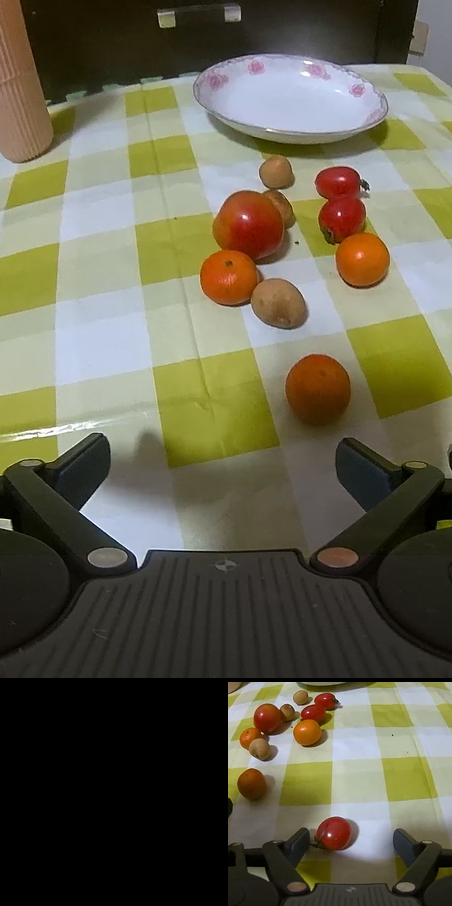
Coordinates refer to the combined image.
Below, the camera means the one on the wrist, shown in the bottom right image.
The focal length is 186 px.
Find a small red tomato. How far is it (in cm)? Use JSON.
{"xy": [334, 833], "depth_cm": 14.3}
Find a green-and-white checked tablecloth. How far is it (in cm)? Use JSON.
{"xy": [399, 755], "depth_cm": 21.2}
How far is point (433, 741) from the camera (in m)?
0.222
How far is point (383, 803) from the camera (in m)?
0.181
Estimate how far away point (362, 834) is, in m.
0.165
